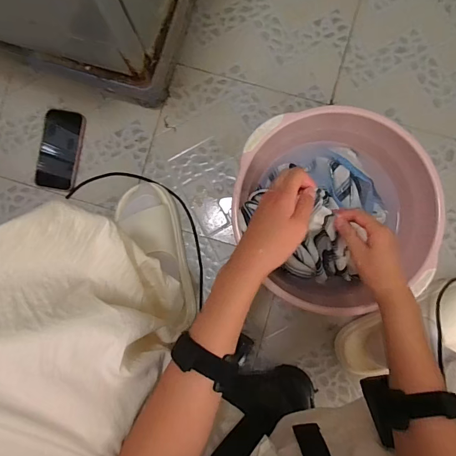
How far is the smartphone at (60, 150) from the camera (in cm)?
66.6
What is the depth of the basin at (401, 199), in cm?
59.1
